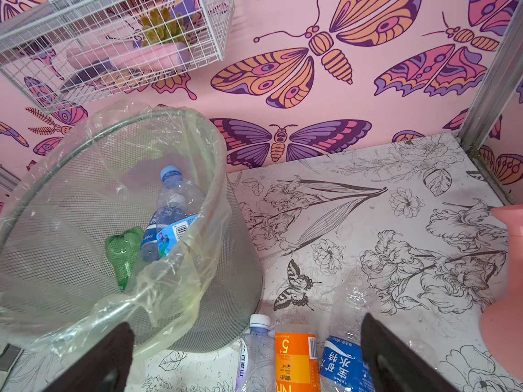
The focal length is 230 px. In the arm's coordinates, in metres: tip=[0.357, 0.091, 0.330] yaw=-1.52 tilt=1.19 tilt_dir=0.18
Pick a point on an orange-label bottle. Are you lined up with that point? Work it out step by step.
Orange-label bottle: pixel (297, 367)
Spot straight below the gripper: (312, 389)
Gap right in the picture ≈ -0.014 m
Gap up in the picture ≈ 0.021 m
Picture right, in the arm's axes = (cos(yaw), sin(yaw)) = (cos(-1.52), sin(-1.52)) = (0.051, -0.999)
Picture up, in the arm's axes = (-sin(yaw), cos(yaw)) = (0.999, 0.051)
Move = gap right × picture right + gap up × picture up = -0.014 × (0.051, -0.999) + 0.021 × (0.999, 0.051) = (0.020, 0.015) m
Goal = tip + move = (0.357, 0.091) + (0.020, 0.015) = (0.377, 0.106) m
Length of the move = √(0.020² + 0.015²) = 0.025 m
Lined up (within 0.02 m)? 0.025 ≥ 0.02, so no
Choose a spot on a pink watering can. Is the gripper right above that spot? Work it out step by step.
Pink watering can: pixel (514, 338)
Spot straight below the gripper: (312, 389)
Gap right in the picture ≈ 0.228 m
Gap up in the picture ≈ 0.041 m
Picture right, in the arm's axes = (cos(yaw), sin(yaw)) = (cos(-1.52), sin(-1.52)) = (0.051, -0.999)
Picture up, in the arm's axes = (-sin(yaw), cos(yaw)) = (0.999, 0.051)
Move = gap right × picture right + gap up × picture up = 0.228 × (0.051, -0.999) + 0.041 × (0.999, 0.051) = (0.053, -0.226) m
Goal = tip + move = (0.357, 0.091) + (0.053, -0.226) = (0.410, -0.135) m
Length of the move = √(0.053² + (-0.226)²) = 0.232 m
Lined up (within 0.02 m)? 0.232 ≥ 0.02, so no
